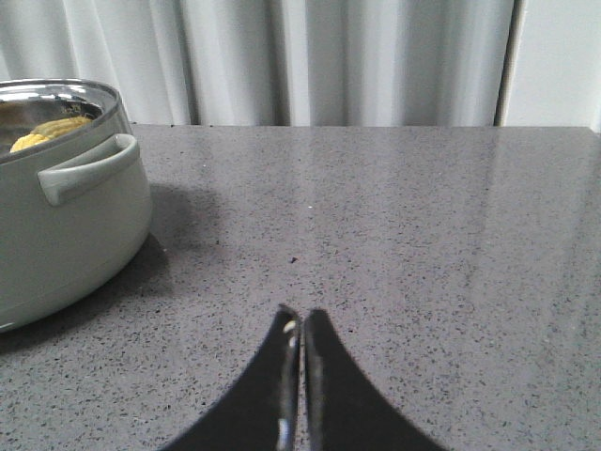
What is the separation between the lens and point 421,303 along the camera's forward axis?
0.35 meters

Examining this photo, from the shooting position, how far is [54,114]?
1.485 ft

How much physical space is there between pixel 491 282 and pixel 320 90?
43.4cm

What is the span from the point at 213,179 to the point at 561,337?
0.39m

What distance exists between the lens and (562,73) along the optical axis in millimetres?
634

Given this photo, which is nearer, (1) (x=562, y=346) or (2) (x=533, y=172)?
(1) (x=562, y=346)

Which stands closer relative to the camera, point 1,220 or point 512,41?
point 1,220

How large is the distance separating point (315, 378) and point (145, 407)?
0.24 m

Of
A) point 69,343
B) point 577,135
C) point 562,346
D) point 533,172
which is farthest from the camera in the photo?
point 577,135

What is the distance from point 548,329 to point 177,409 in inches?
9.89

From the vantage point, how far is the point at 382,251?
0.41 m

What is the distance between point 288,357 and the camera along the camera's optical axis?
8.7 cm

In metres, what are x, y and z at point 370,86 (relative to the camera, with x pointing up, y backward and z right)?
(0.193, -0.689, 0.099)

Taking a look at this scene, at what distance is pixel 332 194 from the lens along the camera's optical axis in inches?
20.07

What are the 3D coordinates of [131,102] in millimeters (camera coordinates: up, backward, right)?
(178, -731, -272)

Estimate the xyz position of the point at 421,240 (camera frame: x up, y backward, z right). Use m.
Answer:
(-0.022, -0.423, 0.107)

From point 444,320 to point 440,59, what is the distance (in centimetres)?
46.0

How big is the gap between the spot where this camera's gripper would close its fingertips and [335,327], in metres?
0.22

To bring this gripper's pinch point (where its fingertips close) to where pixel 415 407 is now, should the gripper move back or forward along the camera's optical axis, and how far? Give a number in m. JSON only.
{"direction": "forward", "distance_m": 0.153}

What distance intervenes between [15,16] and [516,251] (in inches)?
30.49

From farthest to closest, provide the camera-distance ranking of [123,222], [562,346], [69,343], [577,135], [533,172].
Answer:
[577,135] → [533,172] → [123,222] → [69,343] → [562,346]

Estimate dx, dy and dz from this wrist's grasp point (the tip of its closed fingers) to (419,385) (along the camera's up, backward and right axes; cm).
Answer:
(-7.2, -16.7, 7.0)

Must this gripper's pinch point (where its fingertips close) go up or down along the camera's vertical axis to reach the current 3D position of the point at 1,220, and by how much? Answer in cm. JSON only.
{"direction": "up", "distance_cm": 2.9}

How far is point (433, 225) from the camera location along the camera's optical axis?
0.45 meters

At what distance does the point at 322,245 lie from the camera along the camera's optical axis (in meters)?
0.42

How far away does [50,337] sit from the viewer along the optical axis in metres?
0.33

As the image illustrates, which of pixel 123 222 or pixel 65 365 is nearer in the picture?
pixel 65 365
